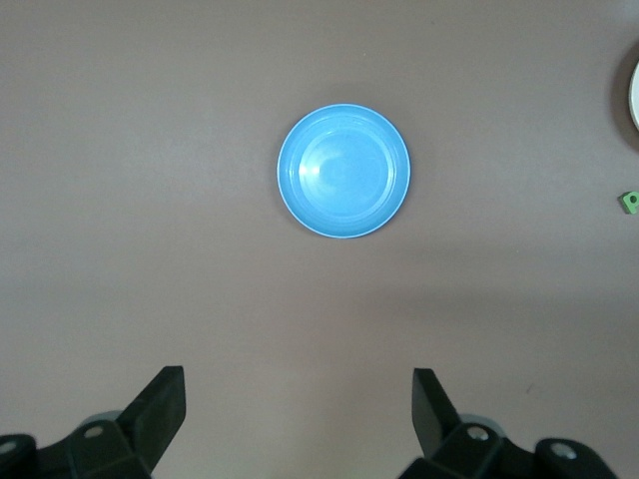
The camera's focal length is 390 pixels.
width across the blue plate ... 20 cm
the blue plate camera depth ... 60 cm
